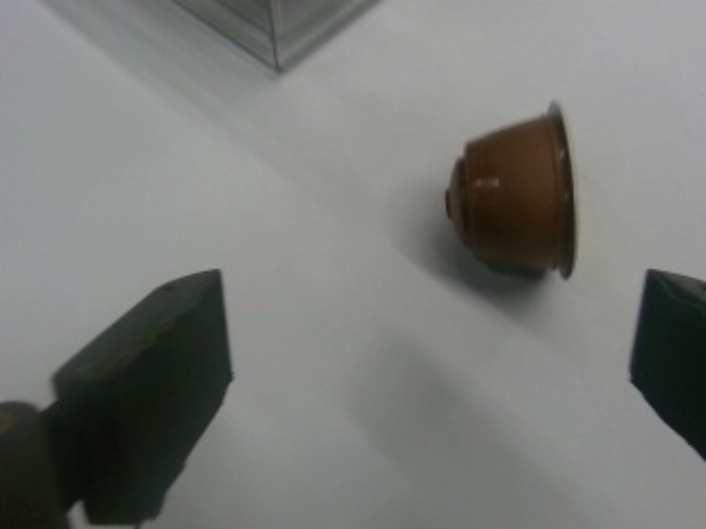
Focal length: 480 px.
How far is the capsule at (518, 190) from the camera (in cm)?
13.7
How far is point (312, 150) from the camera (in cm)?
17.7
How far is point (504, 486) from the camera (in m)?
0.135
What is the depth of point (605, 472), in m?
0.141
